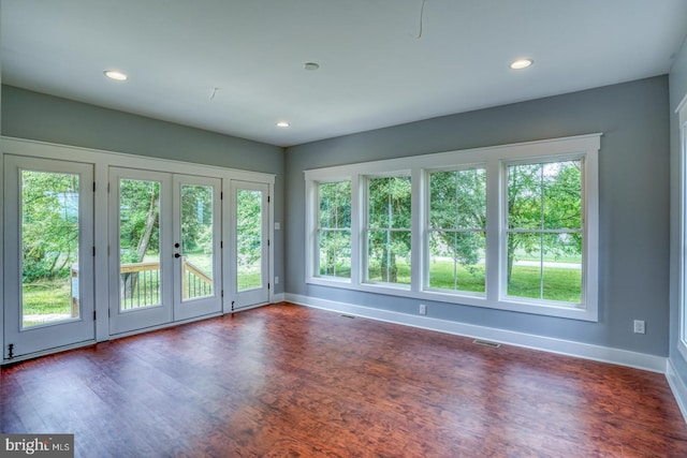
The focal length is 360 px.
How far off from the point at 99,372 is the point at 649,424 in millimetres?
4380

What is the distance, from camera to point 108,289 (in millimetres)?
4191

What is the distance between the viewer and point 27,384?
3016 mm

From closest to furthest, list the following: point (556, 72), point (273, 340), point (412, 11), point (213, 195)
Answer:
point (412, 11)
point (556, 72)
point (273, 340)
point (213, 195)

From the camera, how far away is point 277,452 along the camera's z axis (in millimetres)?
2129

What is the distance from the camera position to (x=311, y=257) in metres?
5.98

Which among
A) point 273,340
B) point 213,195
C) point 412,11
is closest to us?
point 412,11

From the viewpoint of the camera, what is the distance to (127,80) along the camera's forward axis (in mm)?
3385

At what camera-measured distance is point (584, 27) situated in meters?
2.47

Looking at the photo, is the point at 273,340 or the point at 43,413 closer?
the point at 43,413

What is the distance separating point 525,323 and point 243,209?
420 cm

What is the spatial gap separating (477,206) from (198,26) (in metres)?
3.43

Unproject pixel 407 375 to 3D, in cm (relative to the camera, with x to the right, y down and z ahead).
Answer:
(57, 132, 321)

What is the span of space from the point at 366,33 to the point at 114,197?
3.49m

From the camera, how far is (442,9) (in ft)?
7.39

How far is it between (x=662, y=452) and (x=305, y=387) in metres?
2.37

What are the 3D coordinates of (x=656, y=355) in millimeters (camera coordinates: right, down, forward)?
(2864, 1160, 3277)

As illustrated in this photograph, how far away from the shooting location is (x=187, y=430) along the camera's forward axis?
2.36 metres

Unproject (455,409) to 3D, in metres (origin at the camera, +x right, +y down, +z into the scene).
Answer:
(0.82, 1.32, 2.63)

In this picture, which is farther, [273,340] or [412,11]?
[273,340]

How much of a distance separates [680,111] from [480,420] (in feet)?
9.25

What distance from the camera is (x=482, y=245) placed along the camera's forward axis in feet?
14.1

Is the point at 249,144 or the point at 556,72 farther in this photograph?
the point at 249,144
